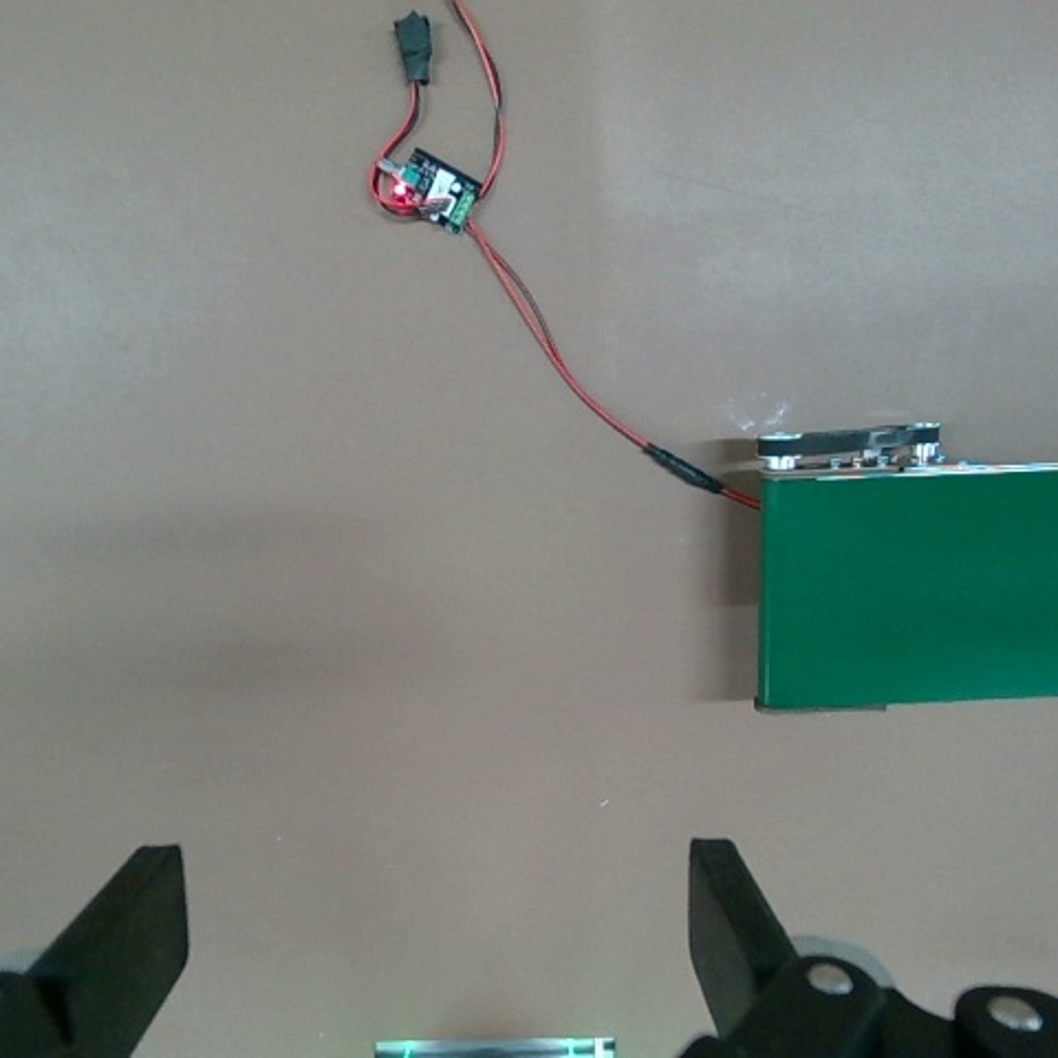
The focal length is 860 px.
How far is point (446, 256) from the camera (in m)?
0.56
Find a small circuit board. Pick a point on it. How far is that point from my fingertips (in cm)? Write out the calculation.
Where the fingertips would meet: at (442, 861), depth ≈ 16.4 cm
Small circuit board: at (433, 181), depth ≈ 54.1 cm
Ahead = object depth - fingertip depth = 54.1 - 16.4 = 37.7 cm
Right of the fingertips ≈ -3.0 cm
Down from the fingertips ≈ -28.9 cm
Distance = √(ahead² + right² + down²) = √(37.7² + (-3.0)² + (-28.9)²) = 47.6 cm
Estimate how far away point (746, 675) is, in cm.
61.7
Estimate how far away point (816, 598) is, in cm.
53.1
